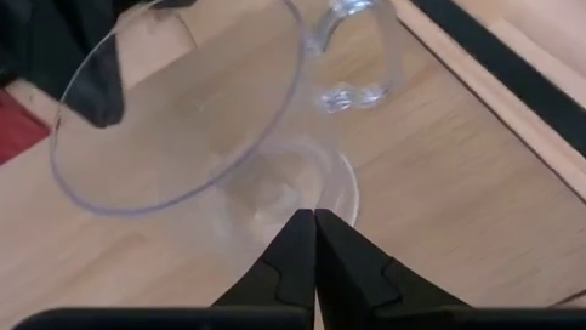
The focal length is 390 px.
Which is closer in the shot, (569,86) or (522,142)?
(522,142)

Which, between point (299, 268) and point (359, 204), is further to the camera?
point (359, 204)

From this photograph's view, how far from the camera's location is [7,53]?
0.142 m

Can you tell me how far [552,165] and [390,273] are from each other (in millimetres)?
119

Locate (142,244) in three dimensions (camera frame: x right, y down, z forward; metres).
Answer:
(-0.075, 0.039, 0.194)

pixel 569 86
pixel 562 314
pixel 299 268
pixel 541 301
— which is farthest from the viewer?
pixel 569 86

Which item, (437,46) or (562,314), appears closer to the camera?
(562,314)

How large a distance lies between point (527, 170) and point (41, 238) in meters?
0.242

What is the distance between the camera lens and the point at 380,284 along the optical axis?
2.61 inches

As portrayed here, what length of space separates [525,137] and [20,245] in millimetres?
260

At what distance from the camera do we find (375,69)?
0.203m

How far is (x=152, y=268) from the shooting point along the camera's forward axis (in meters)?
0.186

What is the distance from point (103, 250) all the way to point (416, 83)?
7.01 inches

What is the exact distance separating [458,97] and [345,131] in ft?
0.176

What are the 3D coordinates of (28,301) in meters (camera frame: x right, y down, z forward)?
(-0.135, 0.070, 0.197)

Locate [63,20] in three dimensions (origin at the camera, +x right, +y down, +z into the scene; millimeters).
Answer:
(-82, -52, 136)

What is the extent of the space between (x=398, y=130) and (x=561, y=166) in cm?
6.4

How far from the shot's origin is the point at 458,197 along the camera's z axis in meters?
0.161

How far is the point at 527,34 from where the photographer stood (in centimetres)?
35.4

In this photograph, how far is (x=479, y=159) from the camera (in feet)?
0.545

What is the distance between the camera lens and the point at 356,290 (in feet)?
0.220

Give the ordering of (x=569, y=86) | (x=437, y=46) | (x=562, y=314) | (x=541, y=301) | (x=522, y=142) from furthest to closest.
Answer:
(x=569, y=86), (x=437, y=46), (x=522, y=142), (x=541, y=301), (x=562, y=314)

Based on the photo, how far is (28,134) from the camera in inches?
13.94
